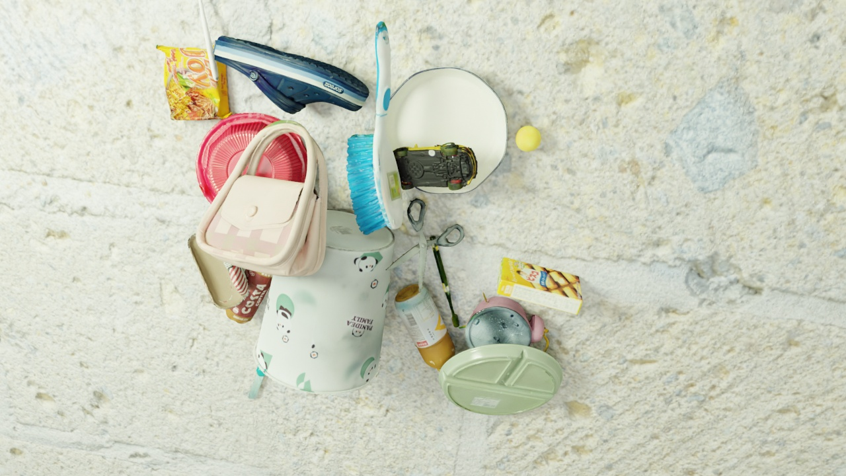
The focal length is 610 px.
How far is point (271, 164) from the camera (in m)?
0.979
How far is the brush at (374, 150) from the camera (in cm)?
93.2
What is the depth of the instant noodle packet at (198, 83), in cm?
101.0
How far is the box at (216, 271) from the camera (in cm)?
109.9
